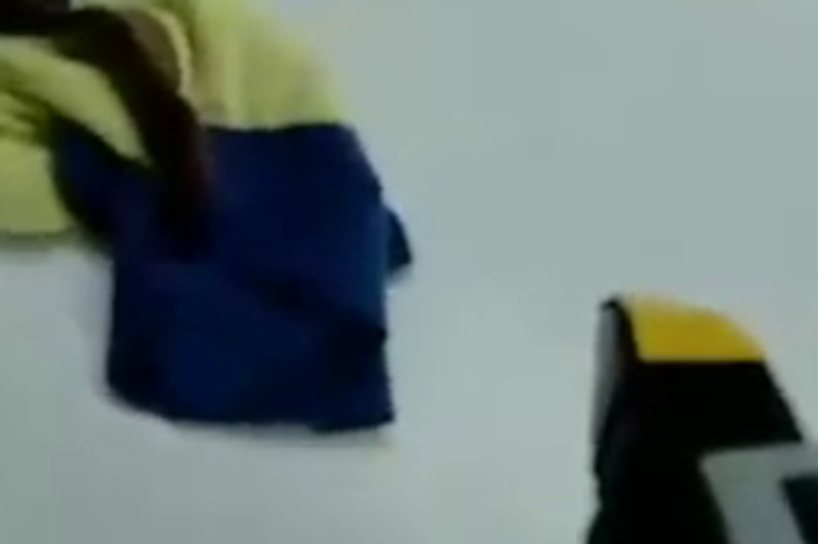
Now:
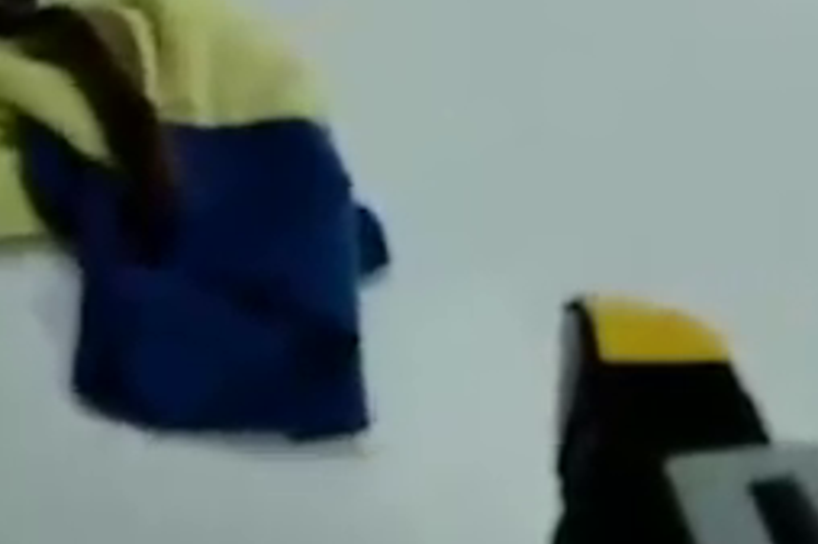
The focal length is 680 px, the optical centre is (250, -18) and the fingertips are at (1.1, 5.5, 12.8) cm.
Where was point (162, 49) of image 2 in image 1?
[196, 51]
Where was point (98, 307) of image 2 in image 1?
[131, 301]
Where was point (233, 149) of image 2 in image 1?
[265, 151]
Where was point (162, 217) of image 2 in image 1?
[198, 214]
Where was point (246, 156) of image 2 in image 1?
[278, 157]
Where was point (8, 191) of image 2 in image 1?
[40, 188]
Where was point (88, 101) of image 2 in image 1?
[122, 100]
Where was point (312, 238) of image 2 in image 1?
[342, 238]
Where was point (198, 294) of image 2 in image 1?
[231, 290]
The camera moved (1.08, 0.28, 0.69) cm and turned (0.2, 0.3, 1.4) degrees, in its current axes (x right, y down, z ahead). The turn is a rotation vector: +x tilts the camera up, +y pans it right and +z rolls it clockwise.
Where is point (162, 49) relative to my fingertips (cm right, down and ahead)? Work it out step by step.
In image 1: (196, 51)
Lens distortion: small
With the camera's turn undone = (196, 51) rotated by (-0.2, -0.3, -1.4) degrees = (194, 55)
Disparity in x = 194 - 162 = 32 px
Pixels from centre = 194 - 250 = -56 px
Depth = (focal length * move right - pixels from centre * move ahead) / disparity = (680 * 1.08 - (-56) * 0.69) / 32 = (734.4 - (-38.64)) / 32 = 773.04 / 32 = 24.2 cm
Right of the camera = (x - centre x) * depth / focal length = (162 - 250) * 24.2 / 680 = -3.1 cm
Down from the camera = (y - centre y) * depth / focal length = (49 - (-18)) * 24.2 / 680 = 2.4 cm
From the fingertips = (right, down, depth) - fingertips = (-3.1, 2.4, 24.2) - (1.1, 5.5, 12.8) = (-4.2, -3.1, 11.4) cm
Would closing now pinch that exact spot? no
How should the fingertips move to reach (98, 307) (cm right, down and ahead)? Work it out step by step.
In image 1: (131, 301)
Lens distortion: too large to triangulate
Estimated depth: about 18.9 cm
Right of the camera: about -4.7 cm
Down from the camera: about 10.0 cm
From the fingertips = (right, down, depth) - fingertips = (-4.7, 10.0, 18.9) - (1.1, 5.5, 12.8) = (-5.8, 4.5, 6.1) cm
Would closing now pinch that exact spot? no
